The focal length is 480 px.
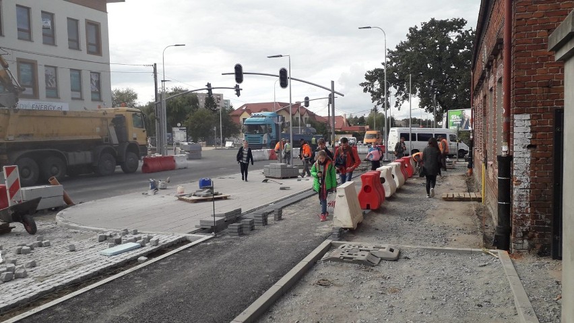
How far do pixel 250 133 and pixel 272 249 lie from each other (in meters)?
40.2

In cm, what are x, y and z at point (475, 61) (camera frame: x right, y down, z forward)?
(746, -396, 1878)

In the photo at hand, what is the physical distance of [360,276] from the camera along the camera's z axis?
6262 mm

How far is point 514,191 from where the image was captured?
675cm

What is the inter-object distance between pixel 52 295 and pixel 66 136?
17.4m

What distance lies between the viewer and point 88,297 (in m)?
5.64

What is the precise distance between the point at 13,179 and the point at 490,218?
10.9 meters

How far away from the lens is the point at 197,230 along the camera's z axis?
944cm

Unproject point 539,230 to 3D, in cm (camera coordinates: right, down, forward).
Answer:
(355, 98, 670)

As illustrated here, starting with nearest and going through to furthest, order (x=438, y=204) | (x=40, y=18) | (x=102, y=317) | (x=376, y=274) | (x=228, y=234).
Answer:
(x=102, y=317)
(x=376, y=274)
(x=228, y=234)
(x=438, y=204)
(x=40, y=18)

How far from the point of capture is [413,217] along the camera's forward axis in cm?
1045

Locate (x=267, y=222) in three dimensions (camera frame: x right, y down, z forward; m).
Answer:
(-0.41, 1.31, 10.15)

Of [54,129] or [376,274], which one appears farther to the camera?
[54,129]

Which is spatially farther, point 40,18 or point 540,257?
point 40,18

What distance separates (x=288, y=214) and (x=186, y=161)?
19261 mm

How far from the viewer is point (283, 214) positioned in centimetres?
1123

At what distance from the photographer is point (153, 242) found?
26.7 feet

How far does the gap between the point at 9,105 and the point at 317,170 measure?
1554 centimetres

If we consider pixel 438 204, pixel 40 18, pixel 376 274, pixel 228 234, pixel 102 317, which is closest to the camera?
pixel 102 317

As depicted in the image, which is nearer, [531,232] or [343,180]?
[531,232]

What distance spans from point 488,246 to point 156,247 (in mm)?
5379

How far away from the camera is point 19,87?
65.5 feet

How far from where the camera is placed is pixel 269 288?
5773mm
